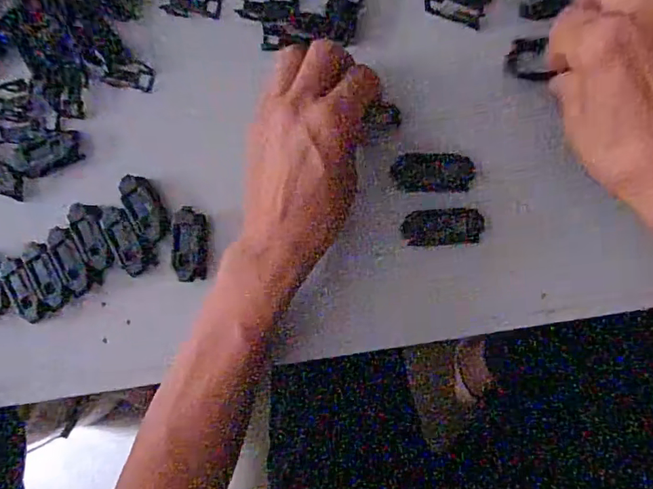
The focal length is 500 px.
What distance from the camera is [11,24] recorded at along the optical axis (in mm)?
395

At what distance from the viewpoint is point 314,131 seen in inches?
10.76

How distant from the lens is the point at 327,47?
0.979 feet

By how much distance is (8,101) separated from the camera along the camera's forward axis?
40.0 cm

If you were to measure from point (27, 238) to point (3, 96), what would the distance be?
0.11 meters

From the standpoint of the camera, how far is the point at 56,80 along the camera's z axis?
39.4cm

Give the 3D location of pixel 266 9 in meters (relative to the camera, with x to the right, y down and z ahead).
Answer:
(-0.040, -0.155, 0.365)

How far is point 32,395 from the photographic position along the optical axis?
1.195 feet

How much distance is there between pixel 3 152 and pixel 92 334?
155 mm

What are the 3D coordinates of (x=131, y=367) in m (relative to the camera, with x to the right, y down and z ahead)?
(-0.143, 0.093, 0.360)

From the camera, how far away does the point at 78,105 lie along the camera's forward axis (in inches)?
15.52

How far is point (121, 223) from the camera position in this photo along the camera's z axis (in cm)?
36.1

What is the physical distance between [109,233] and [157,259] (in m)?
0.04

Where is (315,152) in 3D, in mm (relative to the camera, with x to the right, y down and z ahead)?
(-5, -46, 275)

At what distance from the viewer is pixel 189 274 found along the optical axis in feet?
1.14

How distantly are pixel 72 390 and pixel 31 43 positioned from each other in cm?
25.6

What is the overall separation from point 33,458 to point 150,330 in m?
0.58
